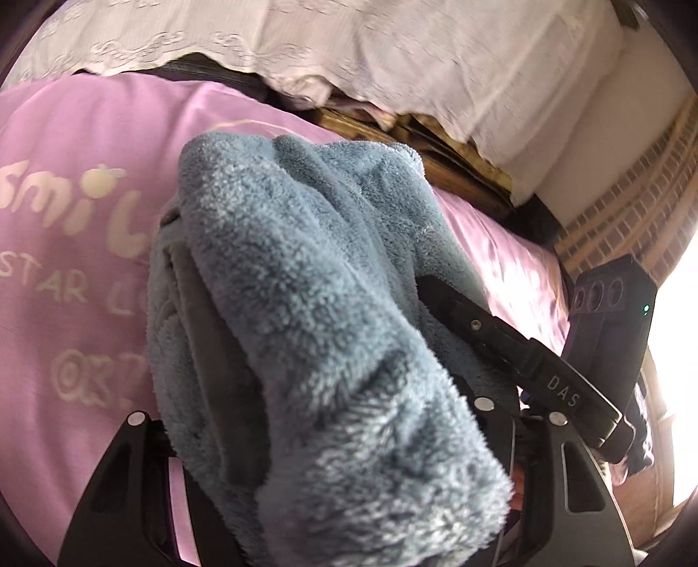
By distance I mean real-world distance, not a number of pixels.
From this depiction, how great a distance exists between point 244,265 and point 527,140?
81.4 centimetres

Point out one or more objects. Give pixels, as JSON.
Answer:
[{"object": "fluffy blue fleece garment", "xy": [305, 279]}, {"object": "brick wall", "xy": [628, 209]}, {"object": "pink bedspread", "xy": [65, 183]}]

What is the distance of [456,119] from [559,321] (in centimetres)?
51.1

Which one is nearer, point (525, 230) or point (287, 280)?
point (287, 280)

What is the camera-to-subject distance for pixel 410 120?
1.572ft

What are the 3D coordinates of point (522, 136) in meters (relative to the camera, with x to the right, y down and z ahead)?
(0.471, -0.402, 0.512)

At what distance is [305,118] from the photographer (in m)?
0.422

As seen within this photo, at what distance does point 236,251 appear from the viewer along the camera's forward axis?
0.063 metres

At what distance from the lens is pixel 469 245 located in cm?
35.3

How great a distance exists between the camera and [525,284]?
43.1 cm

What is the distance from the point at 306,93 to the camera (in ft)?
1.241

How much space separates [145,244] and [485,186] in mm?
776

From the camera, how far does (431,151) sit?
52.9 cm

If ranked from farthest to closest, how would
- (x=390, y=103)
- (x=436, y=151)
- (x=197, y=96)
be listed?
1. (x=436, y=151)
2. (x=390, y=103)
3. (x=197, y=96)

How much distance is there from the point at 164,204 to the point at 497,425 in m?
0.226

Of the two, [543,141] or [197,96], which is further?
[543,141]

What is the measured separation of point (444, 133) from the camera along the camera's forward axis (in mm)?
489

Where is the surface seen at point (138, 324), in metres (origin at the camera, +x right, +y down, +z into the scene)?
(-0.112, 0.020, 0.114)
